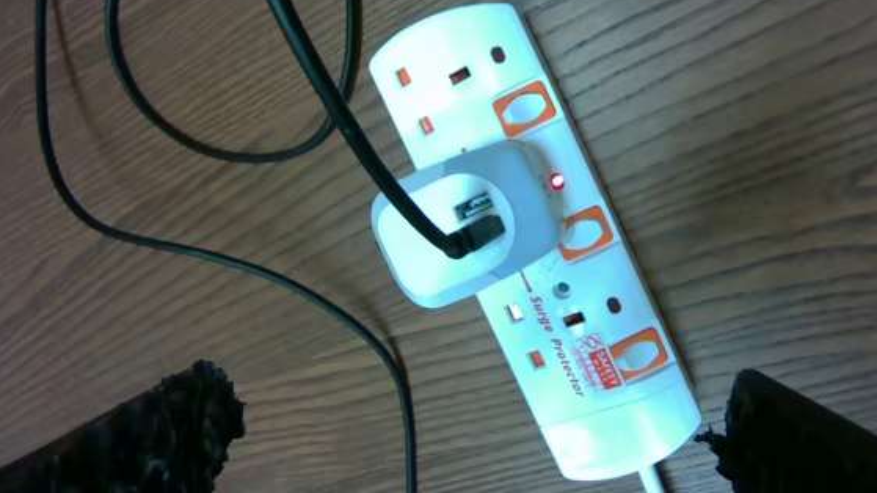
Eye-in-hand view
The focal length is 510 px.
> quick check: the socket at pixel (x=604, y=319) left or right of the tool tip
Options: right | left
right
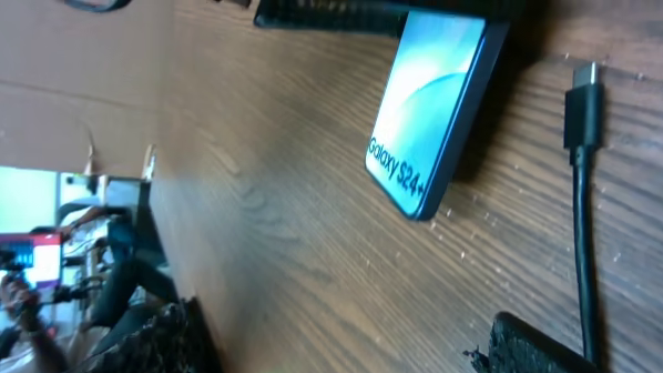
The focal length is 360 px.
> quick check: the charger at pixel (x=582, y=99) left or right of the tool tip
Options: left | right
right
